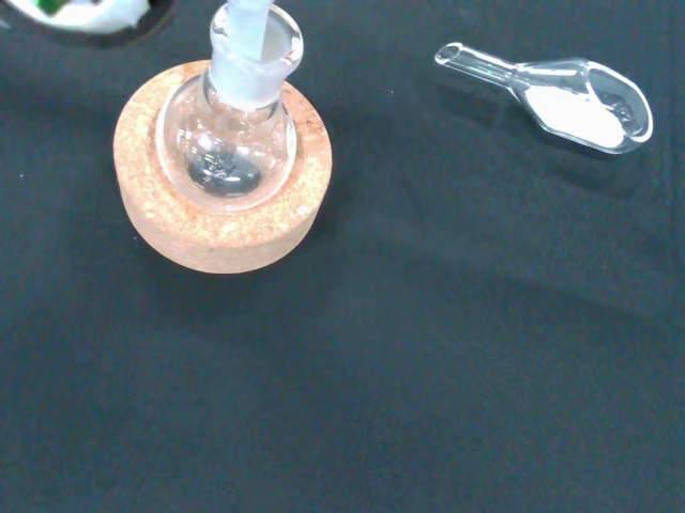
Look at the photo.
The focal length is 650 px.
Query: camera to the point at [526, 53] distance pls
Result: about 0.332 meters
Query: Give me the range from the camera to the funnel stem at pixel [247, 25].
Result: about 0.183 meters
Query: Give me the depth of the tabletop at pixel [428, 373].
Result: about 0.258 meters
